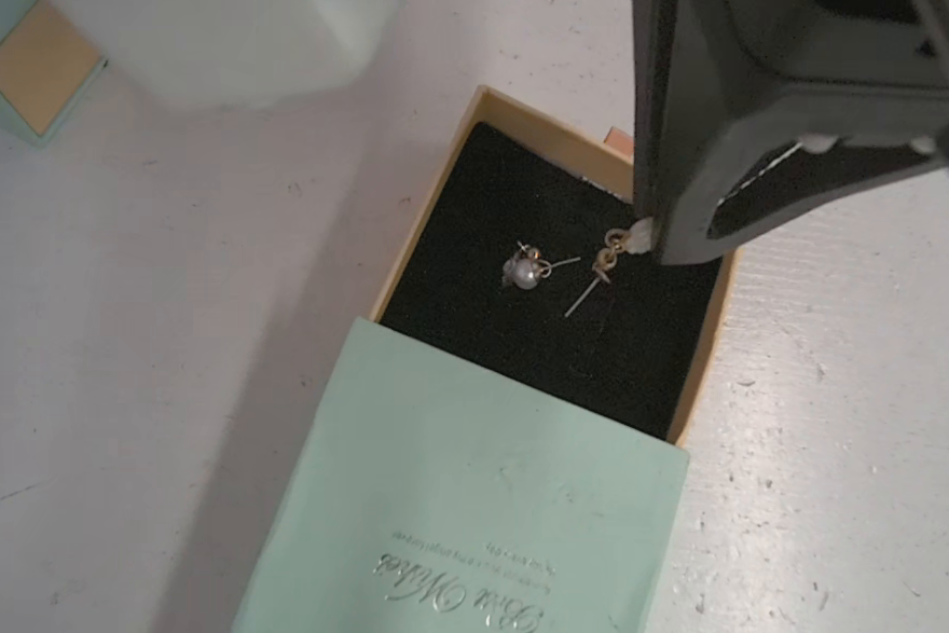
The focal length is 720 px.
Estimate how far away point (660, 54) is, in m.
0.113
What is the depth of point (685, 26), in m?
0.097
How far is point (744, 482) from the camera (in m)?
0.220
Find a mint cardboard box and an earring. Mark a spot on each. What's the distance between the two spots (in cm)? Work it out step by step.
Mint cardboard box: at (437, 628), depth ≈ 16.0 cm
Earring: at (531, 269), depth ≈ 20.9 cm
Difference in the image plane ≈ 8.0 cm
Depth difference = 20.9 − 16.0 = 4.9 cm
Distance = √(difference in the image plane² + depth difference²) = √(8.0² + 4.9²) = 9.4 cm
